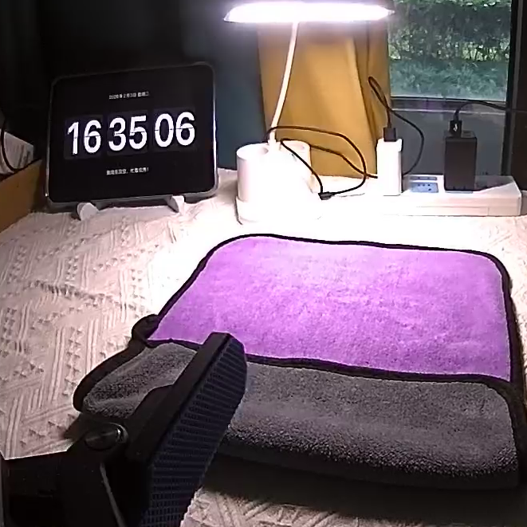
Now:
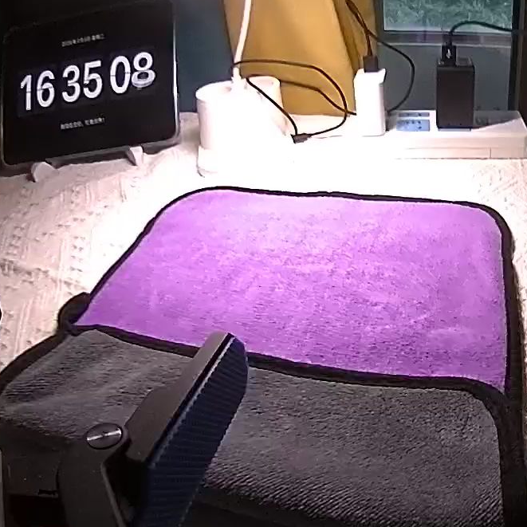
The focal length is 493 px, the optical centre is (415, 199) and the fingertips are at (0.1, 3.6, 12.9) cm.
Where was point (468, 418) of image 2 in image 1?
[485, 400]
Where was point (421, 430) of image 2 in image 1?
[450, 409]
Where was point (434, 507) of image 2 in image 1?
[466, 456]
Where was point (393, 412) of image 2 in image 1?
[428, 398]
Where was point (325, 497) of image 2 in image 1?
[385, 453]
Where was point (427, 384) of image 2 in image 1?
[452, 379]
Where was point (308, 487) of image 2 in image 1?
[372, 446]
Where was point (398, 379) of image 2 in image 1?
[429, 377]
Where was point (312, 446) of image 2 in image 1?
[369, 422]
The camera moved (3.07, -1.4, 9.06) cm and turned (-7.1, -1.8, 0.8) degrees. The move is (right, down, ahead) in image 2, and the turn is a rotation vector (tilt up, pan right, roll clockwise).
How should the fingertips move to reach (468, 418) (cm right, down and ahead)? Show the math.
Match in image 1: (485, 400)
Lens distortion: large, but it has little effect on this depth
With the camera's turn undone = (485, 400) rotated by (7.1, 1.8, -0.8) degrees = (500, 332)
Shift in y = 332 - 418 = -86 px
Pixels from centre = 332 - 199 = 133 px
Depth = (focal length × move down - pixels from centre × move ahead) / shift = (493 × (-1.4) - 133 × 9.06) / (-86) = (-690.2 - 1204.98) / (-86) = -1895.18 / (-86) = 22.0 cm
Right of the camera ≈ 2.5 cm
Down from the camera ≈ 10.5 cm
Offset = (right, down, depth) - fingertips = (2.5, 10.5, 22.0) - (0.1, 3.6, 12.9) = (2.4, 6.9, 9.1) cm
Is that point where the fingertips would close? no
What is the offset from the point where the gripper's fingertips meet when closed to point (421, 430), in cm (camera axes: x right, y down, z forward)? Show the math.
Match in image 1: (450, 409)
Lens distortion: large, but it has little effect on this depth
With the camera's turn undone = (450, 409) rotated by (7.1, 1.8, -0.8) degrees = (466, 340)
Shift in y = 340 - 430 = -90 px
Pixels from centre = 340 - 199 = 141 px
Depth = (focal length × move down - pixels from centre × move ahead) / shift = (493 × (-1.4) - 141 × 9.06) / (-90) = (-690.2 - 1277.46) / (-90) = -1967.66 / (-90) = 21.9 cm
Right of the camera ≈ 0.3 cm
Down from the camera ≈ 11.1 cm
Offset = (right, down, depth) - fingertips = (0.3, 11.1, 21.9) - (0.1, 3.6, 12.9) = (0.2, 7.5, 9.0) cm
Is that point where the fingertips would close? no
